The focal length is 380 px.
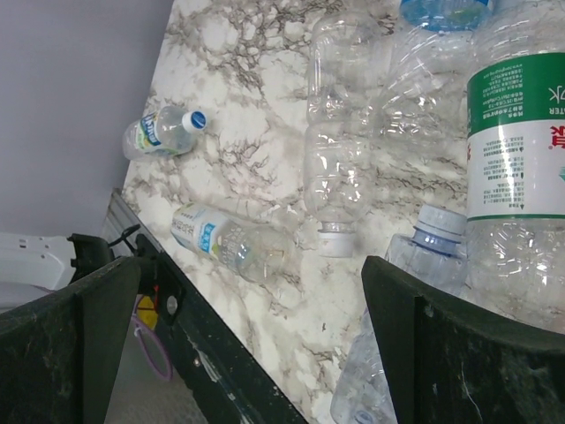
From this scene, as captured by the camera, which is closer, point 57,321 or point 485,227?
point 57,321

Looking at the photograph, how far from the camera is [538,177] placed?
208 mm

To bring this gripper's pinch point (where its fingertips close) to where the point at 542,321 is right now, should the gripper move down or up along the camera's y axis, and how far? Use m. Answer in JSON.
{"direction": "down", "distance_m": 0.051}

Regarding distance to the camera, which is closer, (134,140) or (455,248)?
(455,248)

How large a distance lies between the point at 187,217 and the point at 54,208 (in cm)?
46.9

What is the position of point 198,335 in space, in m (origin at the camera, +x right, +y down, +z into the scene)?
(-0.120, 0.174, 0.534)

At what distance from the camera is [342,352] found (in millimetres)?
358

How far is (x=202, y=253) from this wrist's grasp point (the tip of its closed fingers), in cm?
30.9

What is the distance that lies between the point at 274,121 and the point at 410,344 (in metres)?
0.39

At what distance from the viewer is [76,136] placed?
0.74 m

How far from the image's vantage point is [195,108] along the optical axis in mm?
609

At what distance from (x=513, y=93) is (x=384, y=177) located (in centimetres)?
13.8

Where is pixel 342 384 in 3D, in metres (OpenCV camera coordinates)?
(0.054, 0.157, 0.348)

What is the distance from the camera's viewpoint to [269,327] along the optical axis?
43.2 cm

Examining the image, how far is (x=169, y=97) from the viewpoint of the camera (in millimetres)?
685

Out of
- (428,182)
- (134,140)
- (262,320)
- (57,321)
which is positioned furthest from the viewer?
(134,140)

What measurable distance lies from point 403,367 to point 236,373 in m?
0.40

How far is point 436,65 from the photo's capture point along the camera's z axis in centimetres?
32.2

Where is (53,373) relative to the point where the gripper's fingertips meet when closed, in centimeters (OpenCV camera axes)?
(-3.9, 1.8, -6.4)

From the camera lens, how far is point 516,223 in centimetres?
21.2

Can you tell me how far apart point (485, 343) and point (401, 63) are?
0.33m

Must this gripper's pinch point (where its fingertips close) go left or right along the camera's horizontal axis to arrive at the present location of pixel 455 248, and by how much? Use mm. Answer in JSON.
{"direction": "right", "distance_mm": 131}

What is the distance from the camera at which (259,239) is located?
38.4 cm

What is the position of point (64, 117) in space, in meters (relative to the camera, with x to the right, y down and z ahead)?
(-0.422, -0.181, 0.717)

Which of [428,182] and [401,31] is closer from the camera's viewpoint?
[428,182]

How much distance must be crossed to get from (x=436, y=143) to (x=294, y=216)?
0.549 feet

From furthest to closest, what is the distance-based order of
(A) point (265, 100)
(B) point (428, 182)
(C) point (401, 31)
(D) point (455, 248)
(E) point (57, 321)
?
(A) point (265, 100) → (C) point (401, 31) → (B) point (428, 182) → (D) point (455, 248) → (E) point (57, 321)
